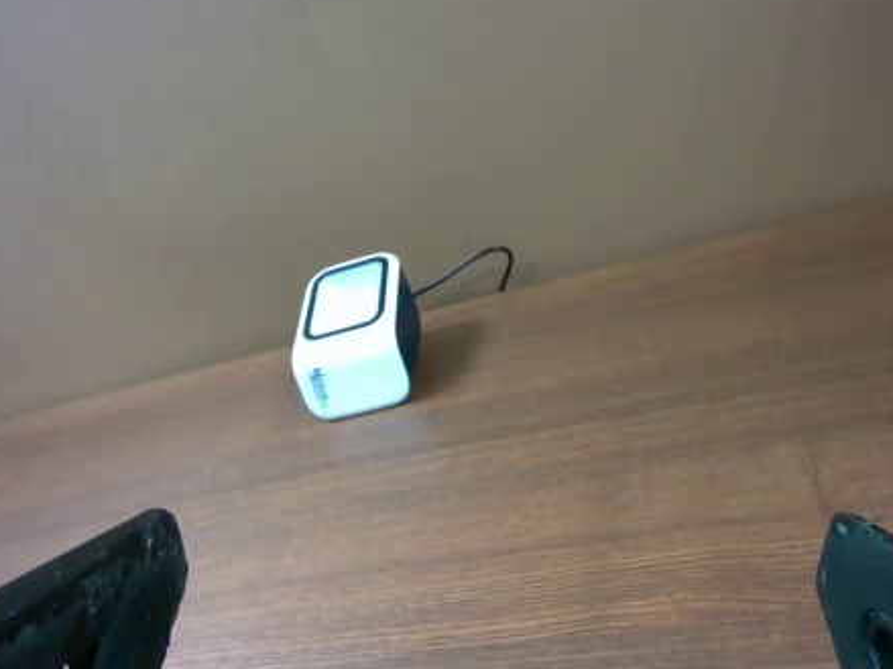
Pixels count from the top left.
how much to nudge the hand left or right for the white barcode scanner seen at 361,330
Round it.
0.11 m left.
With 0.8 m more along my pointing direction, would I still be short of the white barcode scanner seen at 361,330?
No.
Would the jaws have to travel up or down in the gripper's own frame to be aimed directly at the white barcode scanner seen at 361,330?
Down.
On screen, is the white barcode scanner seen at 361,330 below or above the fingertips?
Above.
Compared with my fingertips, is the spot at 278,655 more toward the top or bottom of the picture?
Bottom.
